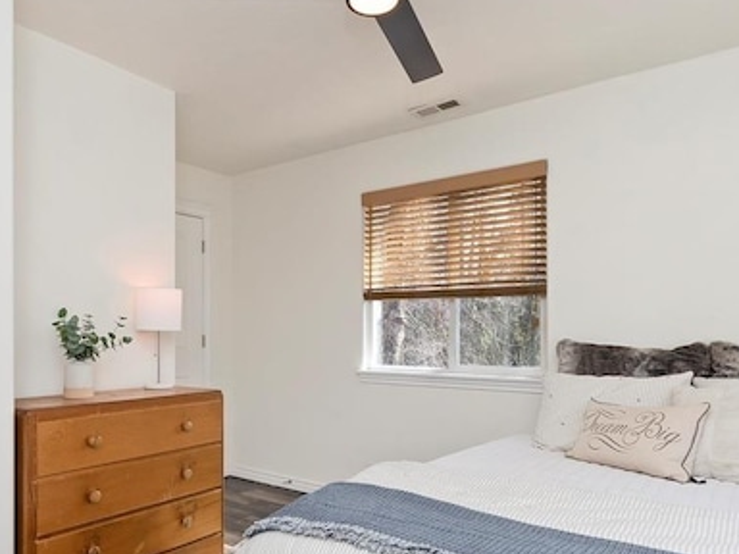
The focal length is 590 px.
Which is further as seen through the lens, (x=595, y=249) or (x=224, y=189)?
(x=224, y=189)

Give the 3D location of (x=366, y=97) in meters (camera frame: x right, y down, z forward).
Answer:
(-0.03, -0.97, 3.33)

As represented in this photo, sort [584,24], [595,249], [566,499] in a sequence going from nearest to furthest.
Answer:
1. [566,499]
2. [584,24]
3. [595,249]

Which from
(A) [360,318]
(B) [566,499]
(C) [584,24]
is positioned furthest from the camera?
(A) [360,318]

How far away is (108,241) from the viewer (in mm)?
2754

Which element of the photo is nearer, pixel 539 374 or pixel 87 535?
pixel 87 535

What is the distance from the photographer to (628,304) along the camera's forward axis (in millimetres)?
3124

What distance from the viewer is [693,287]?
296cm

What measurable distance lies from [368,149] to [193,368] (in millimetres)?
2065

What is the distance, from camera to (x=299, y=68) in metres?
2.95

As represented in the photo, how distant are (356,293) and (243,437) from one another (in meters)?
1.59

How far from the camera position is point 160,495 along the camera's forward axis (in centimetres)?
235

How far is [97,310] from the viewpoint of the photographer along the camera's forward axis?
8.75ft

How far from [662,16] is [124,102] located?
2407 millimetres

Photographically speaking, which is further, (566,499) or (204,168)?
(204,168)

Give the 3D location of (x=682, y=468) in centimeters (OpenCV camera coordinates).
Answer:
(112, 70, 219)

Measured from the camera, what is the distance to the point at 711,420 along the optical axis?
235cm

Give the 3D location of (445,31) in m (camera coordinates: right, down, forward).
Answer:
(0.31, -1.03, 2.67)

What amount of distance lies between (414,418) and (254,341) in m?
1.52

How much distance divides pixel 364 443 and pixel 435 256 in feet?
4.40

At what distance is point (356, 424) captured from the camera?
4003mm

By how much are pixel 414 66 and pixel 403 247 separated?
1.92 metres

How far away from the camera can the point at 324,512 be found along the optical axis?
1.55 m
